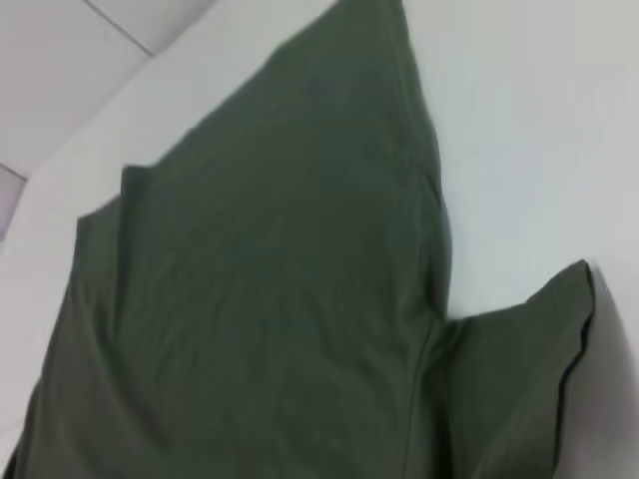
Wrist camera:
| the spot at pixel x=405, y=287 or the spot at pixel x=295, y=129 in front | The spot at pixel x=405, y=287. |
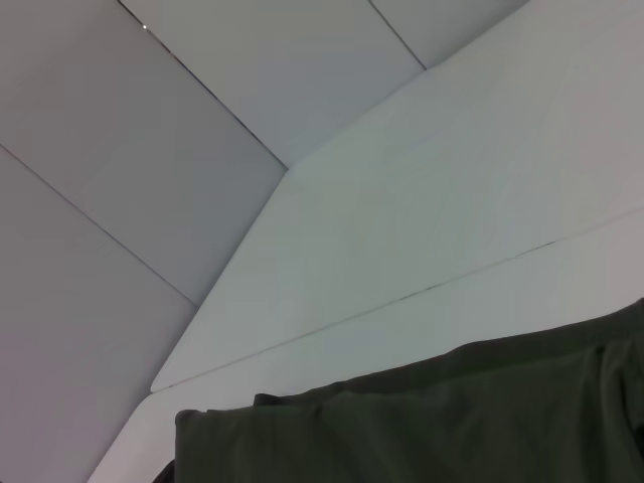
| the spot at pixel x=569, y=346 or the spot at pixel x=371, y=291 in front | The spot at pixel x=569, y=346. |
